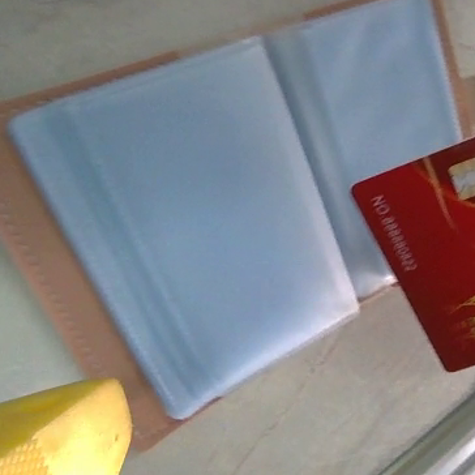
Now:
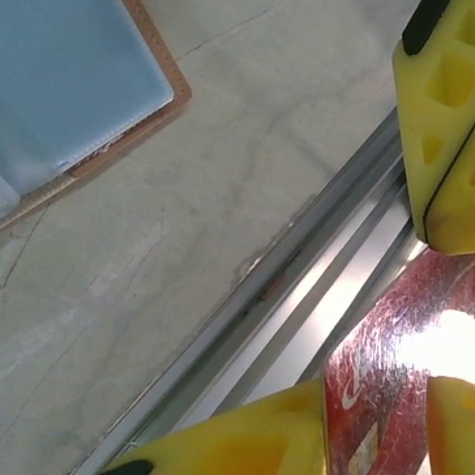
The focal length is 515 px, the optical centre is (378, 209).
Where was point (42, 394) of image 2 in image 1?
[323, 452]
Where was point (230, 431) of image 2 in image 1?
on the gripper
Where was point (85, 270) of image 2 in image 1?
[374, 358]
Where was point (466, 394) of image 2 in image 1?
on the gripper
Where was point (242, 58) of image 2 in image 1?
out of view
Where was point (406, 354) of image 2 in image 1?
out of view
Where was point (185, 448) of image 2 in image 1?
on the gripper
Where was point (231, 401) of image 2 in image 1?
out of view
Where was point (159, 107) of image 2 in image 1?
hidden
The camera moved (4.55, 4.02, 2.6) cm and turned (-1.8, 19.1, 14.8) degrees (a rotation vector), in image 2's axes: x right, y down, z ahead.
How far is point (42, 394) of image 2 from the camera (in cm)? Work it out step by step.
Match in image 1: (323, 452)
Lens distortion: too large to triangulate
Estimated depth ≈ 16.1 cm
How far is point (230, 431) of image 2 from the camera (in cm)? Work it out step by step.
Match in image 1: it moves with the camera, so can't triangulate
Estimated depth ≈ 7.0 cm
